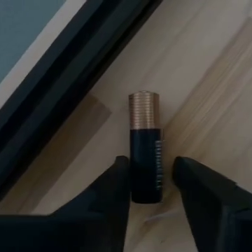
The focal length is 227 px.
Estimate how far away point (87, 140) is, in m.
0.105
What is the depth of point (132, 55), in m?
0.104
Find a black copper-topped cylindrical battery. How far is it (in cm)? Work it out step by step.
Position in the image: (145, 147)
Endpoints: (145, 91), (146, 203)
Span in the image = √((146 - 145)² + (203 - 91)²) = 112 px
True span ≈ 4.6 cm
Depth = focal length × true span / span in the image = 227 × 4.6 / 112 = 9.3 cm
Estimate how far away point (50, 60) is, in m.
0.091
